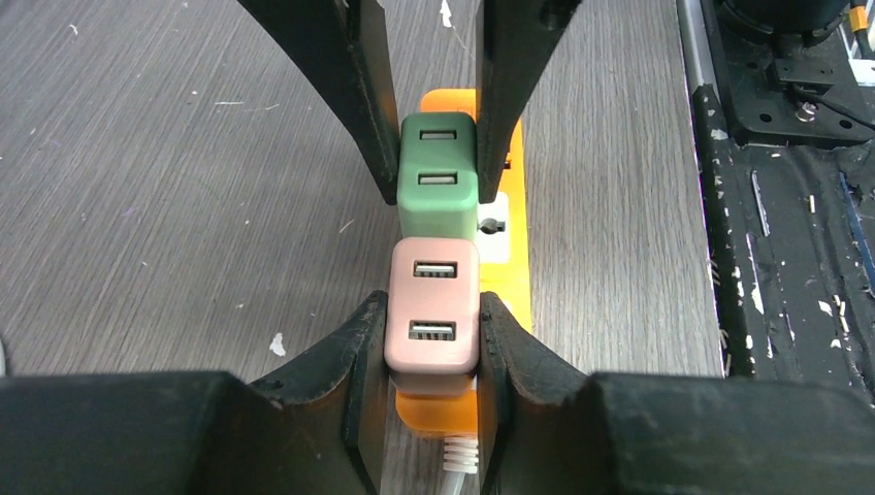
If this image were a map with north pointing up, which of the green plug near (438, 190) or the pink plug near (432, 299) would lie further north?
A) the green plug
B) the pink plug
A
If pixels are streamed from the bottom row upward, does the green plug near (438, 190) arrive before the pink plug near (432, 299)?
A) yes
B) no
B
